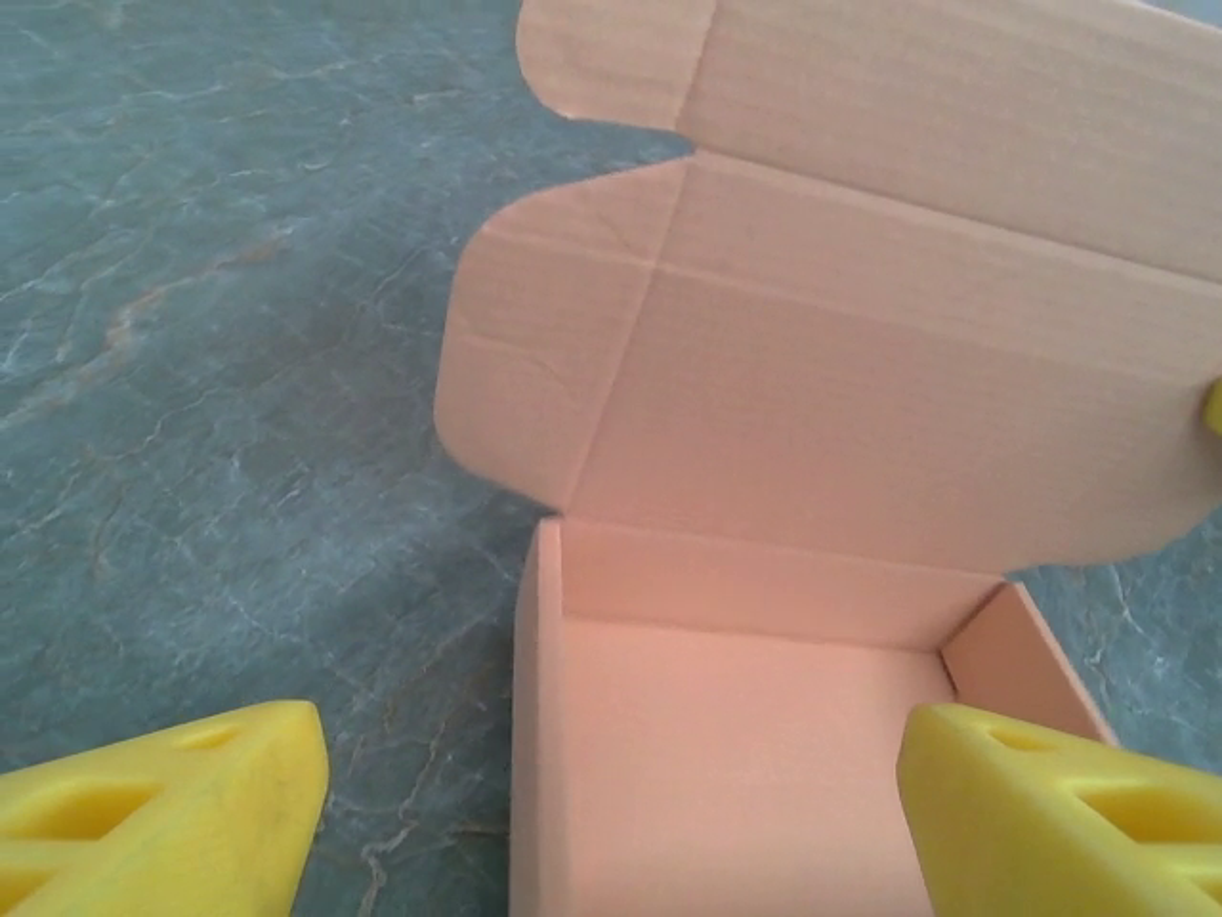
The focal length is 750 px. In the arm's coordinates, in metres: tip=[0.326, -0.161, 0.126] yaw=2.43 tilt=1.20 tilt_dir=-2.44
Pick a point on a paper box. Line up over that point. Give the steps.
Paper box: pixel (854, 362)
Spot straight below the gripper: (432, 911)
Gap right in the picture ~ 0.059 m
Gap up in the picture ~ 0.091 m
Picture right, in the arm's axes = (cos(yaw), sin(yaw)) = (cos(2.43), sin(2.43)) = (-0.757, 0.653)
Picture up, in the arm's axes = (-sin(yaw), cos(yaw)) = (-0.653, -0.757)
Move = gap right * picture right + gap up * picture up = 0.059 * (-0.757, 0.653) + 0.091 * (-0.653, -0.757) = (-0.104, -0.030) m
Target = tip + move = (0.326, -0.161) + (-0.104, -0.030) = (0.222, -0.191) m
Length of the move = sqrt((-0.104)**2 + (-0.030)**2) = 0.108 m
Lined up already (within 0.02 m)? 0.108 >= 0.02, so no
